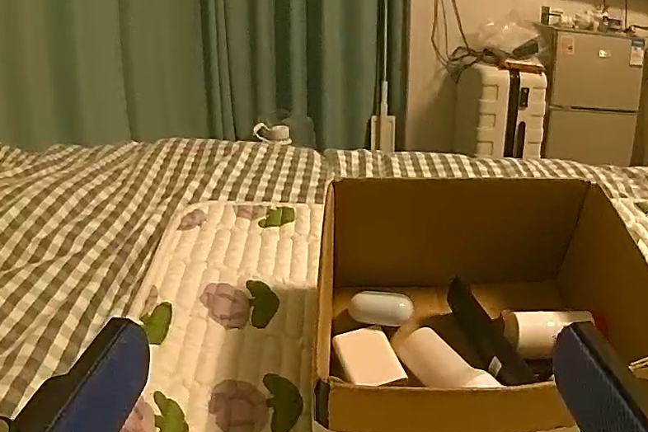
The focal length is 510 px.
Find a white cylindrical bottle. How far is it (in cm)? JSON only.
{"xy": [443, 359], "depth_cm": 33.2}
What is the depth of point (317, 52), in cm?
223.8
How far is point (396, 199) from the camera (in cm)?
39.1
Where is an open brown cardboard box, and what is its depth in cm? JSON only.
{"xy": [452, 409], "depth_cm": 23.7}
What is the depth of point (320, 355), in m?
0.245
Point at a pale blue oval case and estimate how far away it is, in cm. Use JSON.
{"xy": [382, 306], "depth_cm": 37.1}
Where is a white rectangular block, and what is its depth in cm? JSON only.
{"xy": [369, 357], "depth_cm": 34.5}
